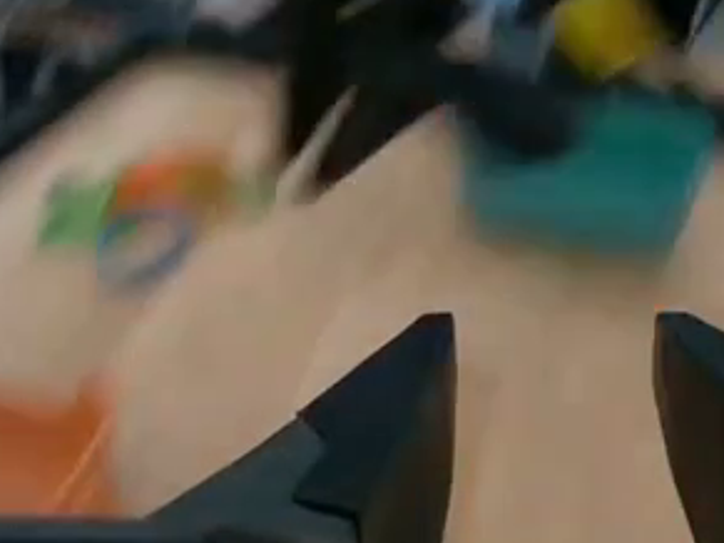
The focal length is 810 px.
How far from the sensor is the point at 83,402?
332 millimetres

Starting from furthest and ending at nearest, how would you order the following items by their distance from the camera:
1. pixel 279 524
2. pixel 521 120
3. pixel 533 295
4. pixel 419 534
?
1. pixel 533 295
2. pixel 521 120
3. pixel 419 534
4. pixel 279 524

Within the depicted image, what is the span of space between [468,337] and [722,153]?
0.963 feet

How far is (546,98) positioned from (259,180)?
30.2 centimetres

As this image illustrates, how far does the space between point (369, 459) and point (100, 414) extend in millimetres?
273

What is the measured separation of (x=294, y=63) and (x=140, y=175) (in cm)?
24.2

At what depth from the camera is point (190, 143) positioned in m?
0.59

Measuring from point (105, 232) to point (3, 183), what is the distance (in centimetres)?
9.2

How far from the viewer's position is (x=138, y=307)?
1.479 feet

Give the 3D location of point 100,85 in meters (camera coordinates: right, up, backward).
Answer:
(-0.198, 0.144, -0.647)

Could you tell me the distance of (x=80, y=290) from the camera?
46.2cm

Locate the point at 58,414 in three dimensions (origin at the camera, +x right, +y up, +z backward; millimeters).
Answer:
(-118, -56, -344)

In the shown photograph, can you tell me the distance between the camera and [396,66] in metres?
0.30

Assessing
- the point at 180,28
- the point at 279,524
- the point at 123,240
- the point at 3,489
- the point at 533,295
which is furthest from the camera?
the point at 180,28

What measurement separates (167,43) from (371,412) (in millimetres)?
666

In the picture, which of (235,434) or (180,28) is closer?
(235,434)

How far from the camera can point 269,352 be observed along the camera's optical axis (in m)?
0.42

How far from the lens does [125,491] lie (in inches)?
14.13

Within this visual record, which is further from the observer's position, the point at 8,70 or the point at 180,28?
the point at 180,28

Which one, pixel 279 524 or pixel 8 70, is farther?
pixel 8 70

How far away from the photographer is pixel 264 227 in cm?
50.7

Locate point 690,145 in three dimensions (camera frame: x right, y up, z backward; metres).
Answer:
(0.210, 0.080, -0.489)

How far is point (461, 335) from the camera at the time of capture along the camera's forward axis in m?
0.43
